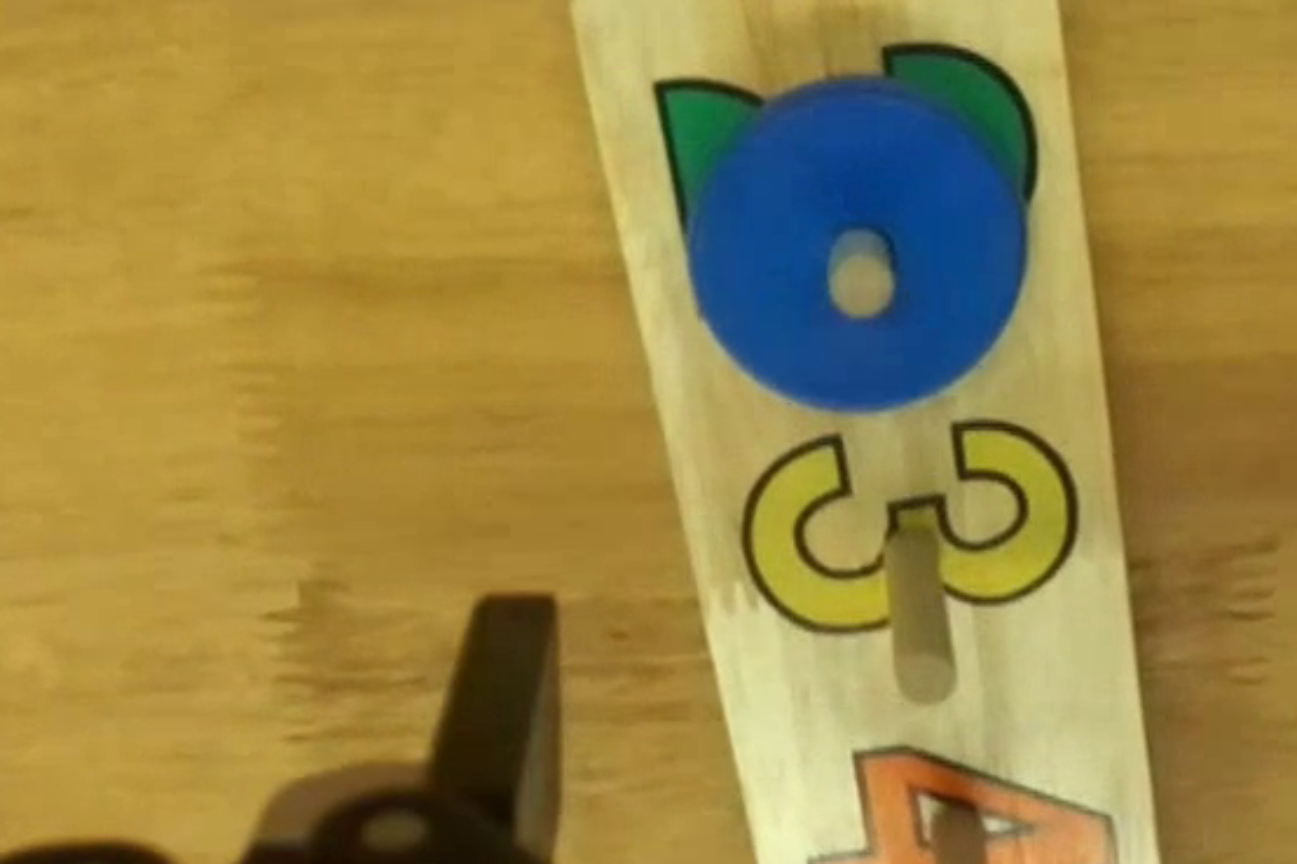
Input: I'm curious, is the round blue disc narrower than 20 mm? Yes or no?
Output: No.
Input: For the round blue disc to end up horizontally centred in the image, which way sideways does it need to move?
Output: left
